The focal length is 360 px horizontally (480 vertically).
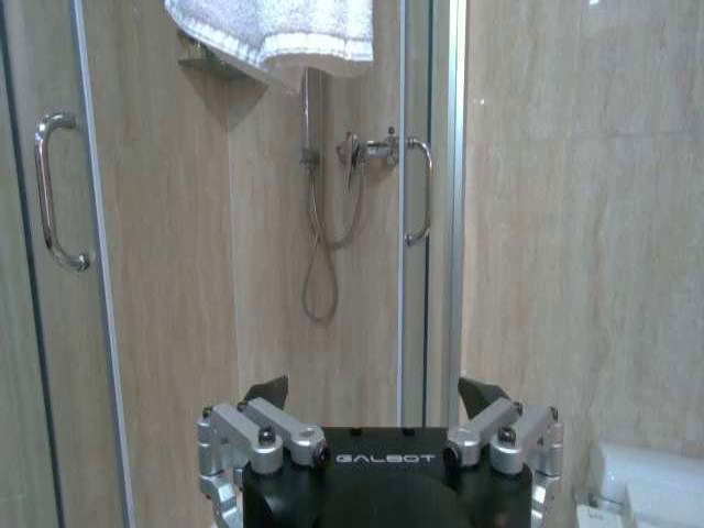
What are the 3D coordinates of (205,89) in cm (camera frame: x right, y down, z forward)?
(-50.6, -44.8, 118.5)

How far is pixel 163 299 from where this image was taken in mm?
1079

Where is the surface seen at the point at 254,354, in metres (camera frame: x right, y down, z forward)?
(-0.385, 0.236, 1.339)

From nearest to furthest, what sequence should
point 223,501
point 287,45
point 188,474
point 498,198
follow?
point 223,501
point 287,45
point 498,198
point 188,474

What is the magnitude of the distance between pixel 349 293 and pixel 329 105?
0.451 meters

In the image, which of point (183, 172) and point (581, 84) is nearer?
point (581, 84)

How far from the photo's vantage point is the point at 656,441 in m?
0.826

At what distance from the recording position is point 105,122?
0.897 meters

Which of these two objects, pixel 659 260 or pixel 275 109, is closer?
pixel 659 260

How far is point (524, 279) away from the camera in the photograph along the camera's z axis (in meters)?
0.918

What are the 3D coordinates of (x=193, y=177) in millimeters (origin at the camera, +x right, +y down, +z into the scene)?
(-533, -224, 1158)

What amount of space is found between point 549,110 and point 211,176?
1024mm

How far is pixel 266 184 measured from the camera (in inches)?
49.63

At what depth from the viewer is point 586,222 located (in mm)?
840

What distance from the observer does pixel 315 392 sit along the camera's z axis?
1.242 m

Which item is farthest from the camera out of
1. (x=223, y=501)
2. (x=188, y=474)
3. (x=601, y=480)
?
(x=188, y=474)

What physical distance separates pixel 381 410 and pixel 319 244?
1.467ft

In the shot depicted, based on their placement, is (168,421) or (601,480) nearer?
(601,480)

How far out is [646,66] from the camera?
0.771 meters

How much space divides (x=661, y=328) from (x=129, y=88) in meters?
1.376

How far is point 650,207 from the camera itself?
0.785 metres

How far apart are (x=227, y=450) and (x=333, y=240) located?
1.034 metres

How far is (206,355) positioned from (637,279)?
124.0 cm
